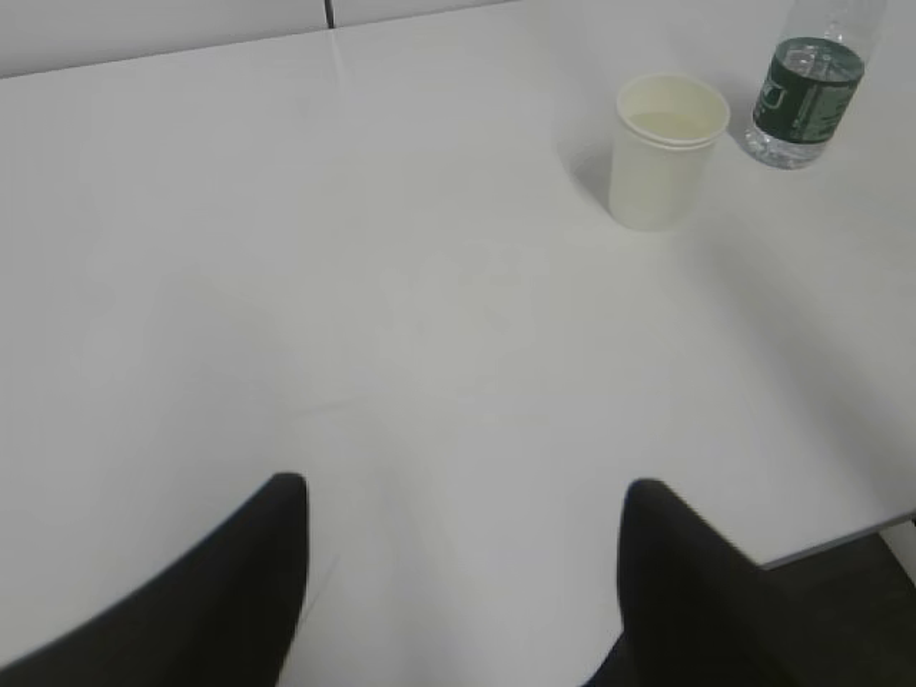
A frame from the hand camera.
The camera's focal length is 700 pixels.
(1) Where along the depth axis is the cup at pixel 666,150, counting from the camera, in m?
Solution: 0.433 meters
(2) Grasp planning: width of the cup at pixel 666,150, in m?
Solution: 0.061 meters
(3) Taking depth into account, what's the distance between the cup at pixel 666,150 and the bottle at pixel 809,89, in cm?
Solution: 13.4 centimeters
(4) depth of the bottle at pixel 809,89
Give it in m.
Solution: 0.484 meters
